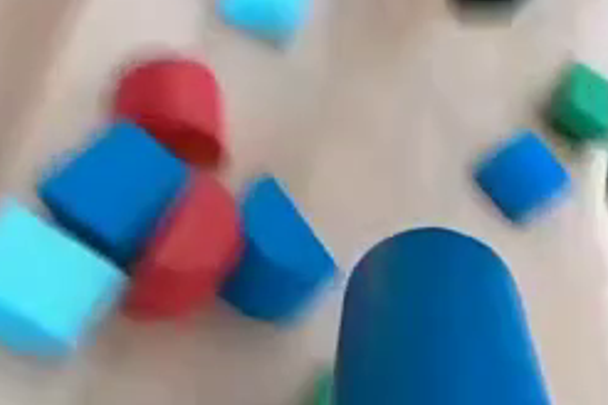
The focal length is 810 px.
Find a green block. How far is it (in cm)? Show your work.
Location: (582, 112)
Opposite edges: (572, 139), (599, 78)
Size in the image = sqrt((599 - 572)^2 + (139 - 78)^2) = 67 px
Real size: about 3.4 cm
Depth = focal length * real size / size in the image = 810 * 3.4 / 67 = 41.1 cm
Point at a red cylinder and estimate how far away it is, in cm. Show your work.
Location: (169, 95)
Opposite edges: (128, 69), (223, 131)
Size in the image = sqrt((223 - 128)^2 + (131 - 69)^2) = 113 px
Real size: about 3.6 cm
Depth = focal length * real size / size in the image = 810 * 3.6 / 113 = 25.8 cm
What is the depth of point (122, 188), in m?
0.230
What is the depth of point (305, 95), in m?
0.320
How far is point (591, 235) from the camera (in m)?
0.364
